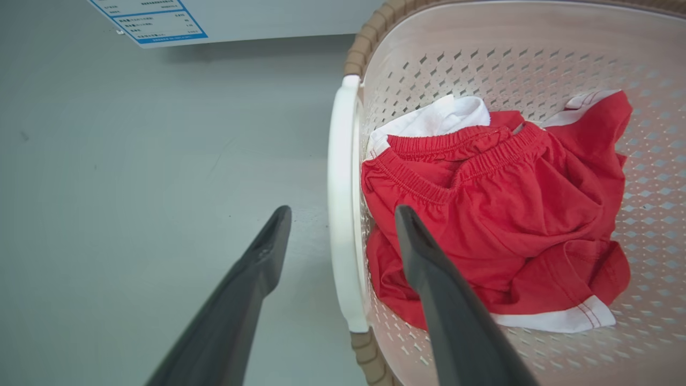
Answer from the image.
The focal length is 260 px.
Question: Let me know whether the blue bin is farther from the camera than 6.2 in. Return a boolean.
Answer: not visible

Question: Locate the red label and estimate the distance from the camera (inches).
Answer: not in this picture

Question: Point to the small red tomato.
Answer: not in view

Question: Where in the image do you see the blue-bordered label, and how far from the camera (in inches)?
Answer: (147, 19), 8 in

